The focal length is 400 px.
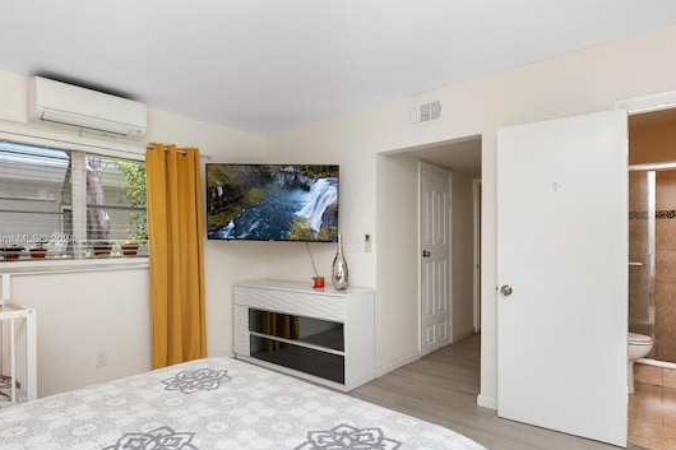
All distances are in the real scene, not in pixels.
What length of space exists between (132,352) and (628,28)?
4.08 m

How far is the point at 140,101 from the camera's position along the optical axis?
3.28m

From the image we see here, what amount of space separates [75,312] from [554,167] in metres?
3.50

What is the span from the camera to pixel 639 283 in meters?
3.79

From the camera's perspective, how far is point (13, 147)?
8.84 ft

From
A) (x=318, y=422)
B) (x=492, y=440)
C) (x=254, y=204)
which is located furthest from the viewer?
(x=254, y=204)

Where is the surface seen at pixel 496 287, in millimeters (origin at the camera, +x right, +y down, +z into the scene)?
(1109, 443, 2825)

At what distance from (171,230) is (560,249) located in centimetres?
296

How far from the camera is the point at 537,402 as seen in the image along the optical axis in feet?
8.42

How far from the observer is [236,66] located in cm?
268

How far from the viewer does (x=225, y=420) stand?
1.36 metres

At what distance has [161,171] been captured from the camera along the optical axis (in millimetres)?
3332

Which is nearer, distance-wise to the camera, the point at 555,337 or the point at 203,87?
the point at 555,337

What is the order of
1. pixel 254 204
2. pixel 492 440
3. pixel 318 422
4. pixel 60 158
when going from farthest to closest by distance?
pixel 254 204
pixel 60 158
pixel 492 440
pixel 318 422

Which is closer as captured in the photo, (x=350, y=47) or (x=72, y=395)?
(x=72, y=395)

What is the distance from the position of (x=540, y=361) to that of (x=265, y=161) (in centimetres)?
322

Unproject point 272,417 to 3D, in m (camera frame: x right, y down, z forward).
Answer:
(-0.24, 0.69, 1.39)

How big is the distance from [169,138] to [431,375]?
320 cm

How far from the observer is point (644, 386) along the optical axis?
3346 mm

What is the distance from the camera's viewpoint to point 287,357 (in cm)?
356

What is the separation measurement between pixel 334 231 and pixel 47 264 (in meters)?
2.23

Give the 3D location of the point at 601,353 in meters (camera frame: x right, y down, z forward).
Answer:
(1.54, 0.76, 2.38)

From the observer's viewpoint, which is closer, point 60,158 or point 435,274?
point 60,158
